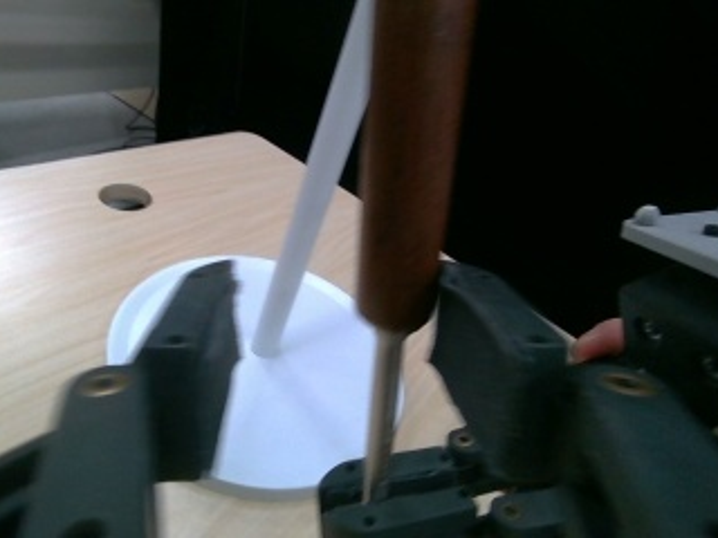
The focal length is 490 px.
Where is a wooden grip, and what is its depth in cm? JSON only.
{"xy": [422, 28], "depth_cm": 7.3}
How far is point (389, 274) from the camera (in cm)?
9.0
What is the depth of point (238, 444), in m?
0.280
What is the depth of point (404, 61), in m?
0.076
